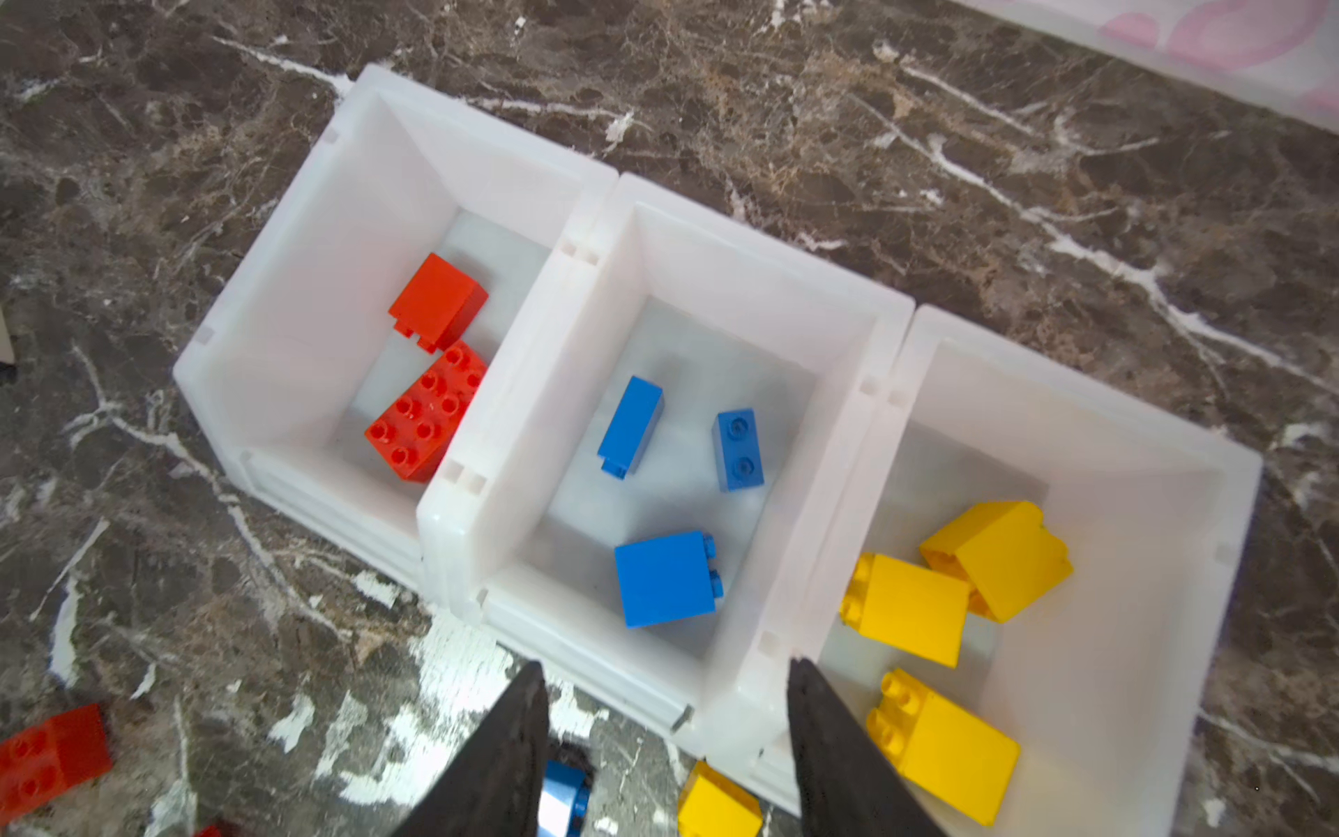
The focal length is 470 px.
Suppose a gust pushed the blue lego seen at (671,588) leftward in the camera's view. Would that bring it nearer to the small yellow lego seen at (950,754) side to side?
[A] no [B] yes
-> [A]
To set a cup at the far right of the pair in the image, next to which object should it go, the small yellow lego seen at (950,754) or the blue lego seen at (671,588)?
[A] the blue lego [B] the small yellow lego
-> [B]
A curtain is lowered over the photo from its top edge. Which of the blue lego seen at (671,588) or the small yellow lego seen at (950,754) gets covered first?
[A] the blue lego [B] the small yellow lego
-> [A]
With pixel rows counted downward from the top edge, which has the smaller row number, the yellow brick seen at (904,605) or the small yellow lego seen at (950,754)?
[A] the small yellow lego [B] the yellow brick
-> [B]
